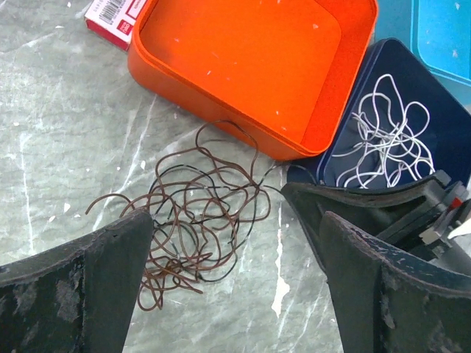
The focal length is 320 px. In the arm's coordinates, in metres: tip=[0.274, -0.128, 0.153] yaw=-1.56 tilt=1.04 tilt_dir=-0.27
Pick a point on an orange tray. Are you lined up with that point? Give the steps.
Orange tray: pixel (252, 62)
Spot straight below the gripper: (170, 210)
Gap right in the picture ≈ 0.074 m
Gap up in the picture ≈ 0.147 m
Picture right, in the arm's axes = (cos(yaw), sin(yaw)) = (cos(-1.56), sin(-1.56)) = (0.011, -1.000)
Picture up, in the arm's axes = (-sin(yaw), cos(yaw)) = (1.000, 0.011)
Move = gap right × picture right + gap up × picture up = 0.074 × (0.011, -1.000) + 0.147 × (1.000, 0.011) = (0.148, -0.072) m
Goal = tip + move = (0.274, -0.128) + (0.148, -0.072) = (0.422, -0.200) m
Distance to move = √(0.148² + (-0.072)²) = 0.165 m
Lined up (within 0.02 m)? 0.165 ≥ 0.02, so no
